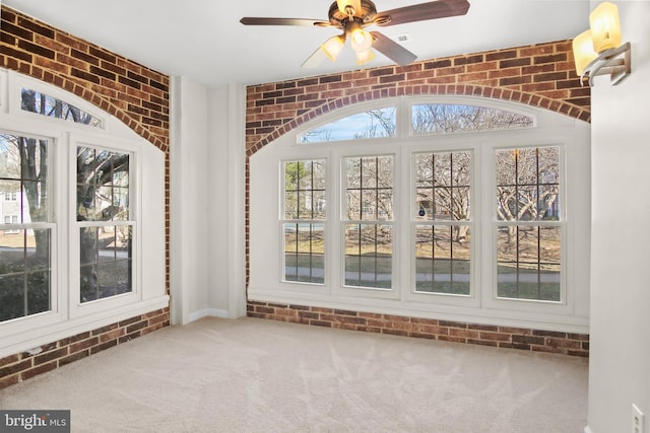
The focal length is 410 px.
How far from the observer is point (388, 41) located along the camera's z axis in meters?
2.68

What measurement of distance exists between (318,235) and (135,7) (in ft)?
9.23

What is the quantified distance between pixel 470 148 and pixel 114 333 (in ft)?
13.1

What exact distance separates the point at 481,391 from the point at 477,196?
1.87m

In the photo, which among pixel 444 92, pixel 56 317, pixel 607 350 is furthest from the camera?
pixel 444 92

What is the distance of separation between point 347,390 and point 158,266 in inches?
106

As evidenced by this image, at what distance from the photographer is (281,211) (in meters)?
4.95

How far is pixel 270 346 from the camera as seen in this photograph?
13.1ft

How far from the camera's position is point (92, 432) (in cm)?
246

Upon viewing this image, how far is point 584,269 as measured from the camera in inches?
147

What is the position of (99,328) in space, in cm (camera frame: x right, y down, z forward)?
(-213, 105, 388)

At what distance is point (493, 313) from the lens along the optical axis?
4.02m

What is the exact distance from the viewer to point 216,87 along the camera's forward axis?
5.09m

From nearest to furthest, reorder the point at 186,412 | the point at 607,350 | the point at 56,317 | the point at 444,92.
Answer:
the point at 607,350 → the point at 186,412 → the point at 56,317 → the point at 444,92

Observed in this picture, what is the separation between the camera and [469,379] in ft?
10.6

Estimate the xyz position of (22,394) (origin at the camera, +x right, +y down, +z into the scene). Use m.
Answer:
(-2.17, 1.28, 2.95)

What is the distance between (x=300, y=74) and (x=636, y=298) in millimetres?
3856

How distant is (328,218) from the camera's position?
15.5ft

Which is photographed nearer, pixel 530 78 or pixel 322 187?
pixel 530 78

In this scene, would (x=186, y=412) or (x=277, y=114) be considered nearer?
(x=186, y=412)

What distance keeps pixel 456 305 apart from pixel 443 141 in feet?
5.50

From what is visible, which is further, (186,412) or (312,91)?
(312,91)

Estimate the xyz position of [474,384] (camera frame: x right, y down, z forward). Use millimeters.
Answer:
(1146, 1289, 3145)
